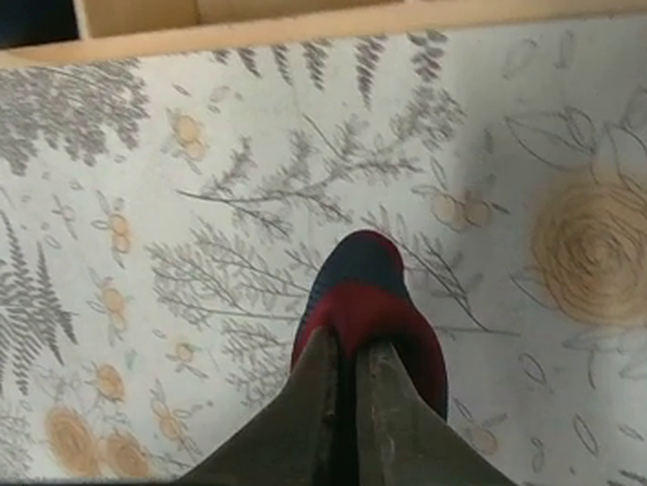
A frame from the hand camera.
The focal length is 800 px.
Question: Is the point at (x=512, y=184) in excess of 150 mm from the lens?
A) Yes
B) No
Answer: A

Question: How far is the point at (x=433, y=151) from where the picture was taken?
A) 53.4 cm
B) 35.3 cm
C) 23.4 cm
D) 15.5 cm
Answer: C

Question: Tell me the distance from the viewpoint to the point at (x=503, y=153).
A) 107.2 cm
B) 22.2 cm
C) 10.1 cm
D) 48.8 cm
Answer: B

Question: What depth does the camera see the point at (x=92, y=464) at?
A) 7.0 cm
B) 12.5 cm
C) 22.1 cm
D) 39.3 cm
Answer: D

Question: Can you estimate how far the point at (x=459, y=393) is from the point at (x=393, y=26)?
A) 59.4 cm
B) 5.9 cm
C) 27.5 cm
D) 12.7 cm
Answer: D

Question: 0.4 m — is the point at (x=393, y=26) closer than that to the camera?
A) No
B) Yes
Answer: B

